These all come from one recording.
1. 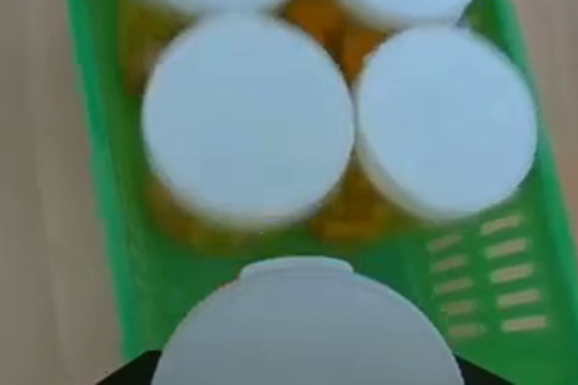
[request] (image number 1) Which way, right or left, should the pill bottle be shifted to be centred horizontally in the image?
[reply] left
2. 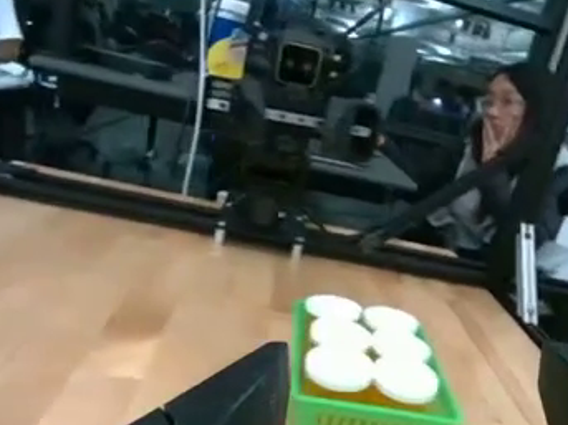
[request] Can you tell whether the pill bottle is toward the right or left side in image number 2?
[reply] right
